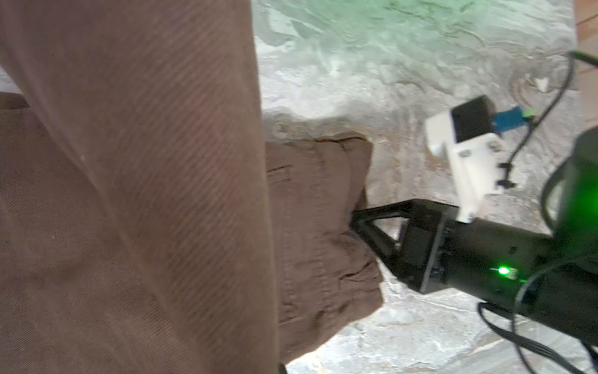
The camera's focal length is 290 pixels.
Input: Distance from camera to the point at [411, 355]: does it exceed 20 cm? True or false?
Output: True
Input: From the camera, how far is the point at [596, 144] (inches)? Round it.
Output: Estimated at 7 in.
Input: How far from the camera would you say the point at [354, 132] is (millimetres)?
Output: About 340 mm.
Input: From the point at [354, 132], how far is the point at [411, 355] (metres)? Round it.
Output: Somewhere around 0.26 m.
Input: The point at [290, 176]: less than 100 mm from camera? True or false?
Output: False
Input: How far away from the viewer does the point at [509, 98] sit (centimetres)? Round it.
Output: Around 42 cm.
